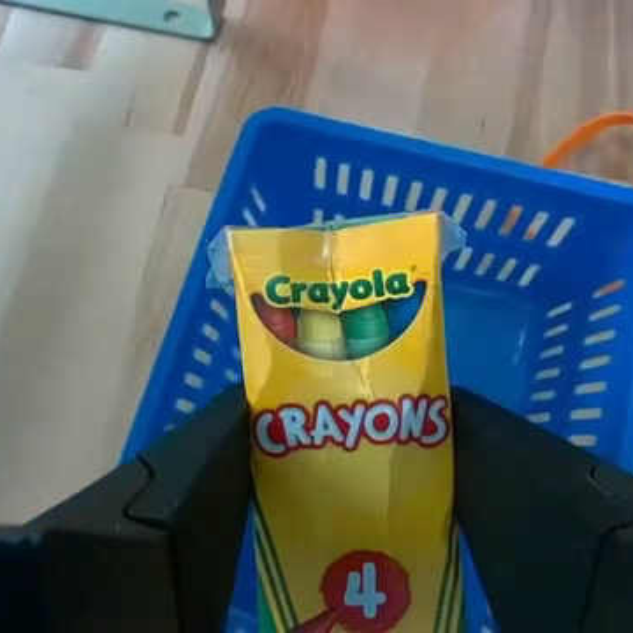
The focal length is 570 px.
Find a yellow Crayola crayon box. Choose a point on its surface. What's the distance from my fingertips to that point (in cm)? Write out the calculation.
Where the fingertips would meet: at (346, 420), depth ~ 11.0 cm
Yellow Crayola crayon box: at (338, 291), depth ~ 9.2 cm
Forward = object depth - fingertip depth = 9.2 - 11.0 = -1.8 cm
Right of the fingertips ~ -0.3 cm
Down from the fingertips ~ -2.4 cm
Distance = sqrt(forward**2 + right**2 + down**2) = sqrt((-1.8)**2 + (-0.3)**2 + (-2.4)**2) = 3.0 cm
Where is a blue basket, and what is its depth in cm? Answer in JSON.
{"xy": [558, 273], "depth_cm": 17.2}
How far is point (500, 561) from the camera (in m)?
0.082
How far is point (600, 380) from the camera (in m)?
0.143
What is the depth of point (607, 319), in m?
0.148
